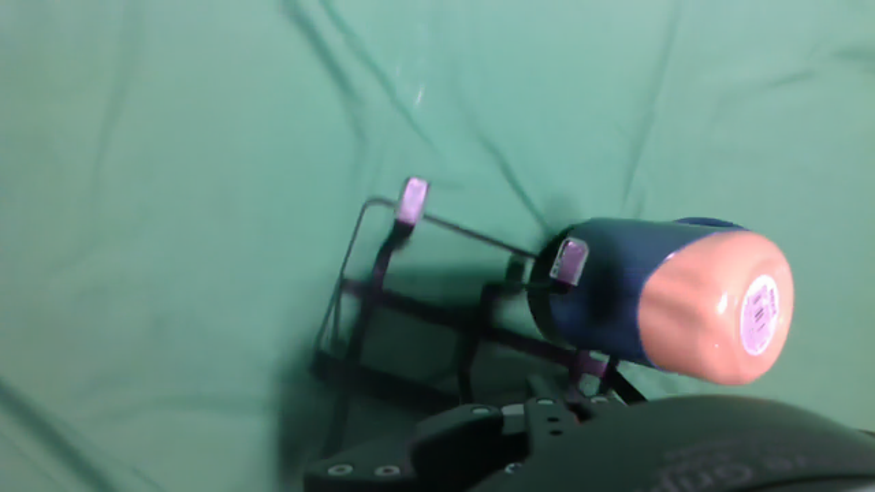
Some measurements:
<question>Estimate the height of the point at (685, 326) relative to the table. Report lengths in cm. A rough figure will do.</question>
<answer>About 13 centimetres</answer>
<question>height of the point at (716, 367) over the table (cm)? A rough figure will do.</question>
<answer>About 13 centimetres</answer>
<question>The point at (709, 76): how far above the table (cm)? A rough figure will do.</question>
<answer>About 0 centimetres</answer>
